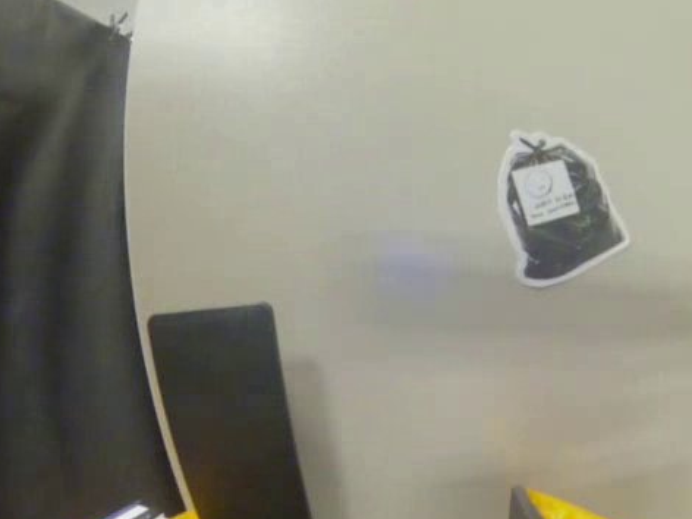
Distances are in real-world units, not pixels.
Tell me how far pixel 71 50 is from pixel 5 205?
39.4 cm

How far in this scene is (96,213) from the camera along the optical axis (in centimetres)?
80.1

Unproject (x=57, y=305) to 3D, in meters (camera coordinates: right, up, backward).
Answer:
(-0.502, -0.076, -0.725)

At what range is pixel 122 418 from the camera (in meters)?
0.757

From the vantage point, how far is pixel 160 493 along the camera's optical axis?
0.753 metres

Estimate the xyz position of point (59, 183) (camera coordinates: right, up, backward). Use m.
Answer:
(-0.522, 0.169, -0.755)

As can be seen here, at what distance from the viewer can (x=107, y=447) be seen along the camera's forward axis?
722 millimetres

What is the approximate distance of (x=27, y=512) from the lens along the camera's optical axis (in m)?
0.570

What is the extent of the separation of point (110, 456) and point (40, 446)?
0.138 meters

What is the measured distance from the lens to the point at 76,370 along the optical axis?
2.375 feet

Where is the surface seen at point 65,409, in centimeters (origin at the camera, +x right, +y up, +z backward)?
(-49.2, -27.6, -68.9)

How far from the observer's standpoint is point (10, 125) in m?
0.687

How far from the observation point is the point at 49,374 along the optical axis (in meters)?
0.685

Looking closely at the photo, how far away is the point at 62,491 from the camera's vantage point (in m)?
0.634
